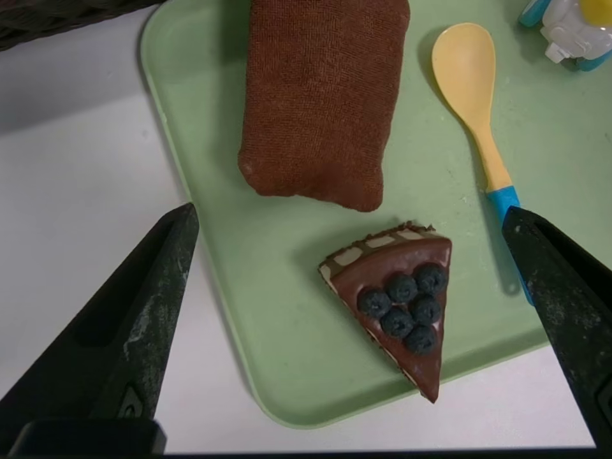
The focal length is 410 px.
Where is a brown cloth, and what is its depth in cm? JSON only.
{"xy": [326, 43], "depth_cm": 20.4}
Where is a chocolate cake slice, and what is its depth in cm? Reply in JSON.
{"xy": [386, 275], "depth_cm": 21.6}
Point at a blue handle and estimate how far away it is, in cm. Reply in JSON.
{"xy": [498, 199], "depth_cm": 25.4}
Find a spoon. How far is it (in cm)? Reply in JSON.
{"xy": [465, 46], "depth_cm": 25.3}
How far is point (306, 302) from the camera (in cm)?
25.8
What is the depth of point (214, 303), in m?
0.255
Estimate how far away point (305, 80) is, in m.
0.203
